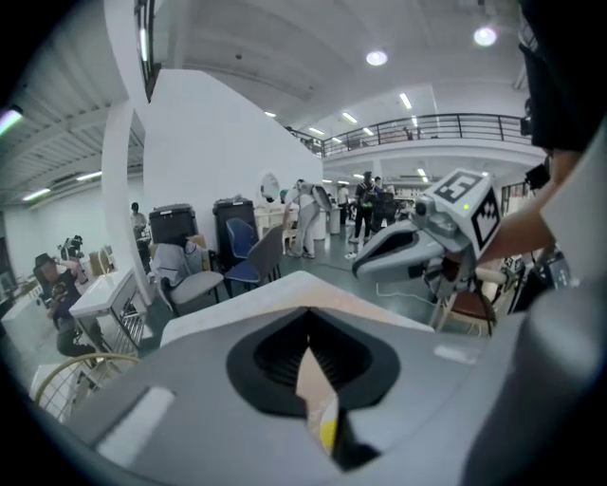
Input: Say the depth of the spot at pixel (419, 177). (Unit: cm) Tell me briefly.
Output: In this image, the depth of the spot at pixel (419, 177) is roughly 570.5 cm.
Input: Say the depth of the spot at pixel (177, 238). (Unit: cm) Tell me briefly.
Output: In this image, the depth of the spot at pixel (177, 238) is roughly 106.1 cm.
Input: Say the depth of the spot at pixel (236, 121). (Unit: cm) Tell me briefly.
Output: In this image, the depth of the spot at pixel (236, 121) is roughly 222.2 cm.
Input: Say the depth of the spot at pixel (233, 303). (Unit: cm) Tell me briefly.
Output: In this image, the depth of the spot at pixel (233, 303) is roughly 49.3 cm.
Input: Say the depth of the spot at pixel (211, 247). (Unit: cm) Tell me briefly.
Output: In this image, the depth of the spot at pixel (211, 247) is roughly 233.9 cm.
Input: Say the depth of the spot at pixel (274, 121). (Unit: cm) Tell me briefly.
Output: In this image, the depth of the spot at pixel (274, 121) is roughly 281.7 cm.
